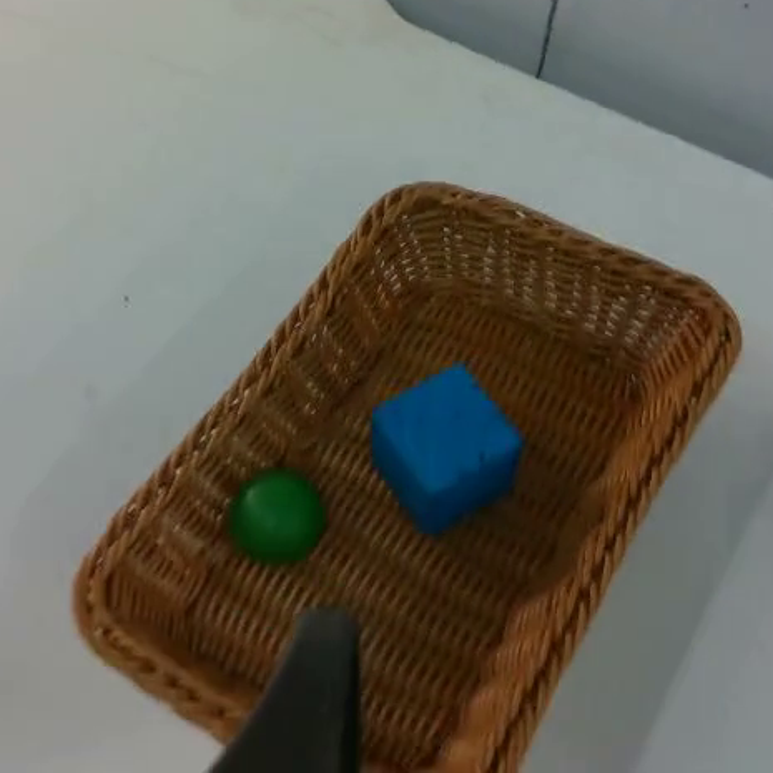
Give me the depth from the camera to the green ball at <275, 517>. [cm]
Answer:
Around 45.2 centimeters
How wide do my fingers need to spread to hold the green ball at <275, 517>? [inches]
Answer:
Around 1.7 inches
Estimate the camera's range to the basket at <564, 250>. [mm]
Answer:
Around 509 millimeters
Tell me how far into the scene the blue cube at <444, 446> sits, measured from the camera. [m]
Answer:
Around 0.445 meters
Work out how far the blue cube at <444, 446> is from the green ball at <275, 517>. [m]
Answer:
Around 0.082 meters
